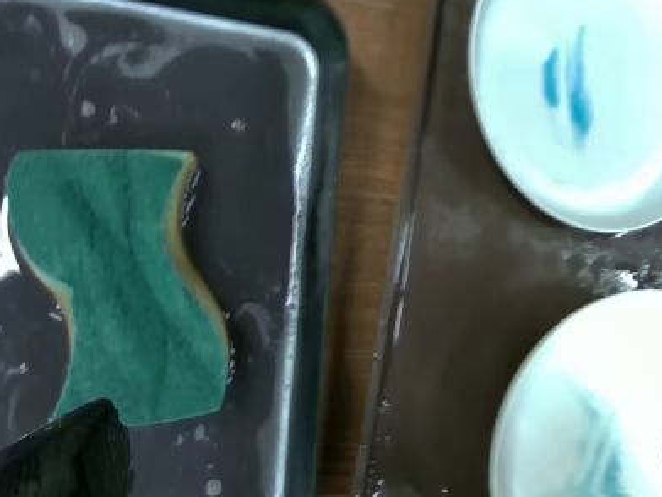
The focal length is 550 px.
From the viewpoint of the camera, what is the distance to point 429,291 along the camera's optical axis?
29.2 cm

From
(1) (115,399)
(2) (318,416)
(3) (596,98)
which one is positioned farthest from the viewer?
(3) (596,98)

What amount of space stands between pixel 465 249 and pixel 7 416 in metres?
0.23

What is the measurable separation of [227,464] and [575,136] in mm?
259

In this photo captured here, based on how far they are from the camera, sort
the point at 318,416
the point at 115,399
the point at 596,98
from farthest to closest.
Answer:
1. the point at 596,98
2. the point at 318,416
3. the point at 115,399

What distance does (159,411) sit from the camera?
23.8 centimetres

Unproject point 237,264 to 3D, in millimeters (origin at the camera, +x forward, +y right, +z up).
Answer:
(268, -43, -7)

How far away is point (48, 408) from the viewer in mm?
252

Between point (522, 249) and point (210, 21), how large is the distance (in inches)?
7.98

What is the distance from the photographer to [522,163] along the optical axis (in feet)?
0.99

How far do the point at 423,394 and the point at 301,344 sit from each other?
0.238ft

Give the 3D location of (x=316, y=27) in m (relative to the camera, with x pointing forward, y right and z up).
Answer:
(0.270, -0.007, 0.109)

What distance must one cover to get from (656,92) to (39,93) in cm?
33.9

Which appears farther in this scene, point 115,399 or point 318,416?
point 318,416

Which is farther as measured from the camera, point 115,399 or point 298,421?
point 298,421

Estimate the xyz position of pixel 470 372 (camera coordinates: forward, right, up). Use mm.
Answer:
(296, 77, -68)

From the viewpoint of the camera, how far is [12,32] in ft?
0.82

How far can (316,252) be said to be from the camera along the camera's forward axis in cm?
27.4

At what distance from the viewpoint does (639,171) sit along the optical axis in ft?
1.05

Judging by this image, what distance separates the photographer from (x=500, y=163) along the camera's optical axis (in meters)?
0.29

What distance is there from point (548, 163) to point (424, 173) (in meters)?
0.08

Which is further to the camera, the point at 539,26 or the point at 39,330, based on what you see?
the point at 539,26

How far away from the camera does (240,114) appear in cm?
27.0
